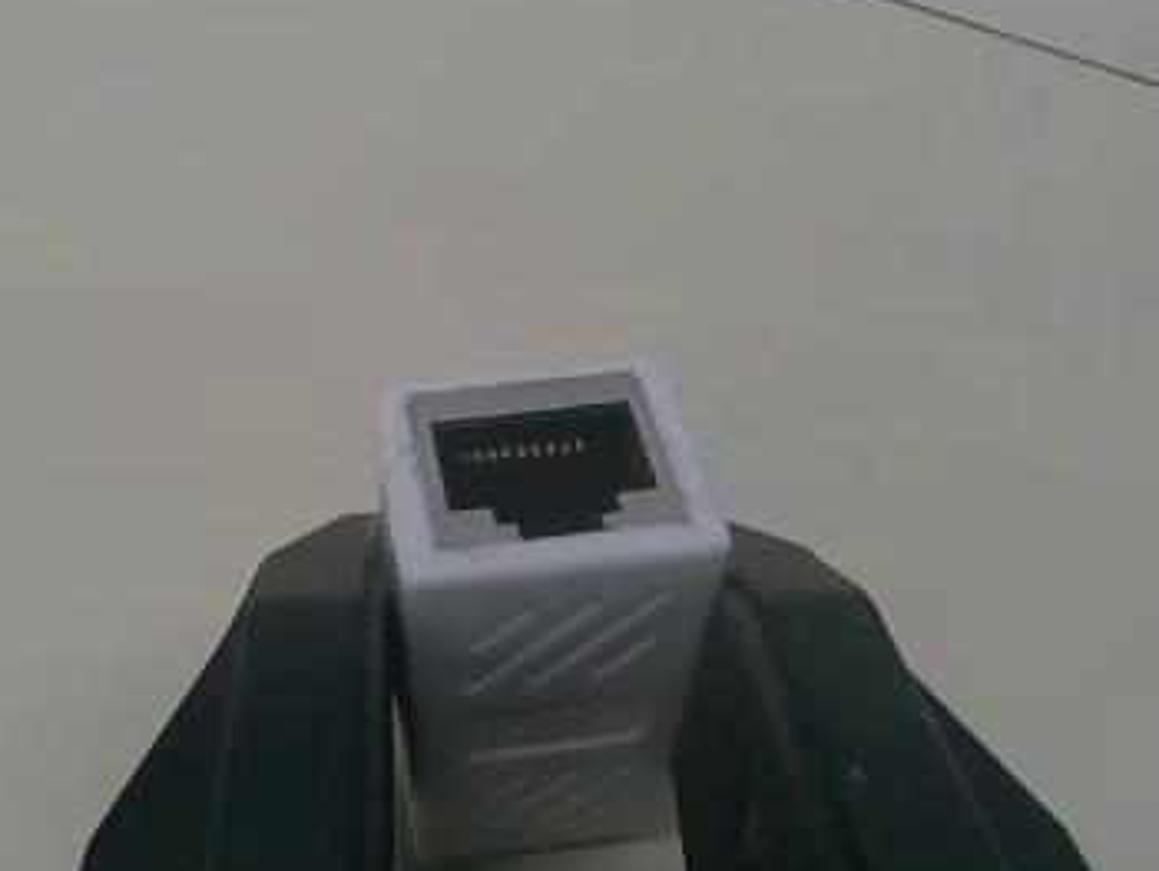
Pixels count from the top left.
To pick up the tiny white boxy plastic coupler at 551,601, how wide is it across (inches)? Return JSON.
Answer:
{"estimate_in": 0.8}
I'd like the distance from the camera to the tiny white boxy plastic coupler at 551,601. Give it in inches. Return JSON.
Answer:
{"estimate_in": 3.2}
